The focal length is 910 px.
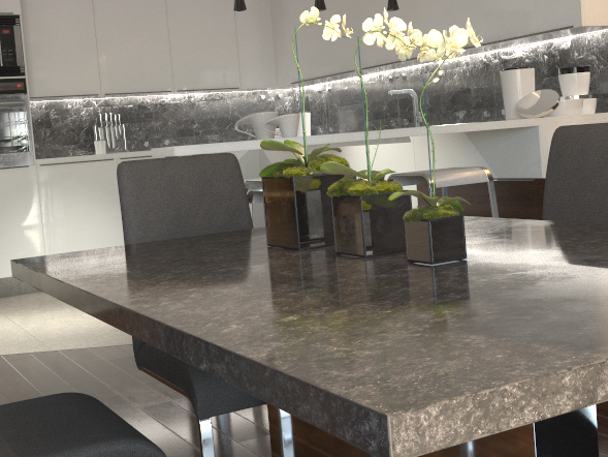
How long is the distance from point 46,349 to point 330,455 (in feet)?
10.8

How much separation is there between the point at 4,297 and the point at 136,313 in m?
5.87

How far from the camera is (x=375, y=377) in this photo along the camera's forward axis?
0.84 meters

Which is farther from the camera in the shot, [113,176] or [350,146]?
[113,176]

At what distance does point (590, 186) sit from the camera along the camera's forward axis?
7.84 ft

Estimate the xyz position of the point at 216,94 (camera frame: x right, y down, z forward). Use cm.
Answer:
(-78, -120, 810)

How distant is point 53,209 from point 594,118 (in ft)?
13.3

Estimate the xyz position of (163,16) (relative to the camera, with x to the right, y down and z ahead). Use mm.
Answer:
(-1161, -1759, 7490)

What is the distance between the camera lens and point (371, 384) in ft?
2.69

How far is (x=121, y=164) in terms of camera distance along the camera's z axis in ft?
8.38

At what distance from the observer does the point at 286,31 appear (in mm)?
7735

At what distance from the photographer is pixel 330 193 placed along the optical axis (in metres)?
1.72

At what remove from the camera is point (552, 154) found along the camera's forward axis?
8.32 ft

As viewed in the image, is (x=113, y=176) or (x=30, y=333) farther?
(x=113, y=176)

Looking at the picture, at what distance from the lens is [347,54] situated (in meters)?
6.90

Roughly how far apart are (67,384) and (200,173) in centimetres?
180

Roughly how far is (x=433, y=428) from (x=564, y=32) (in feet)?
15.4

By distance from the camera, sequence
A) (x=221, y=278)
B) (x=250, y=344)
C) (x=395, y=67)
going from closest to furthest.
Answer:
(x=250, y=344) < (x=221, y=278) < (x=395, y=67)

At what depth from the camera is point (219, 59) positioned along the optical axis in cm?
774

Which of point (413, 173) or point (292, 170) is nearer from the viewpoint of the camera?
point (292, 170)

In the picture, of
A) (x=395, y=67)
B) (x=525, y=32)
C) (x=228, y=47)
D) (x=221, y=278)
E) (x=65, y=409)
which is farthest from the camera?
(x=228, y=47)

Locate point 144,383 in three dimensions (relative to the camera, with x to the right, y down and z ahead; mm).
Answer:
(-688, 661, 3948)

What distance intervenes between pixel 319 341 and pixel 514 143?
4.03 meters
